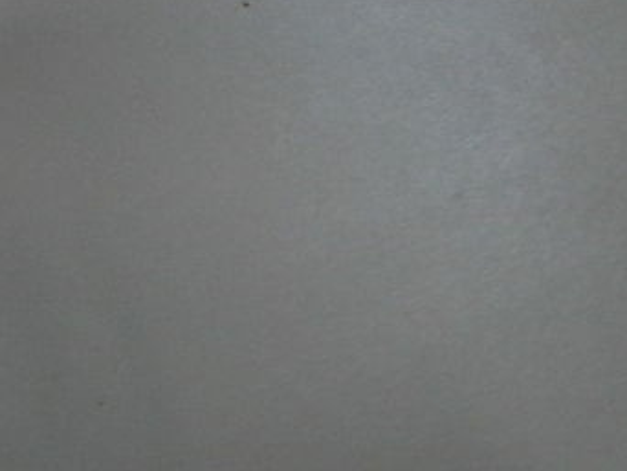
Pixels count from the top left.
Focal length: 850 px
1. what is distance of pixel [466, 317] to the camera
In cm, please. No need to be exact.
29 cm
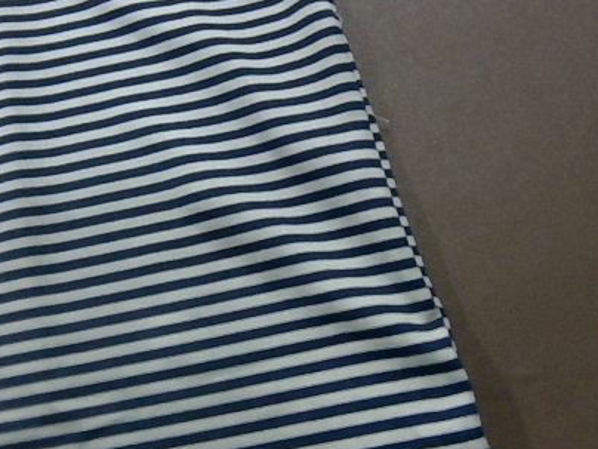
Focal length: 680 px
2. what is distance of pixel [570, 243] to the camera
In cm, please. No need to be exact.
20 cm
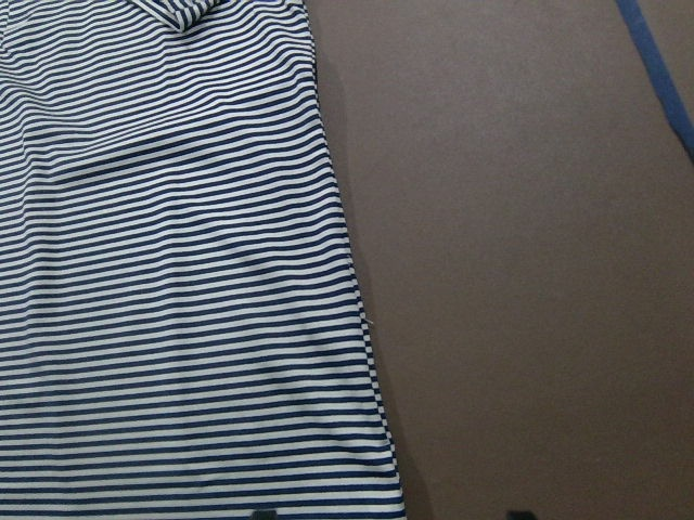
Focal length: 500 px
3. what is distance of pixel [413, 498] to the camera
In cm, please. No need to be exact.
25 cm
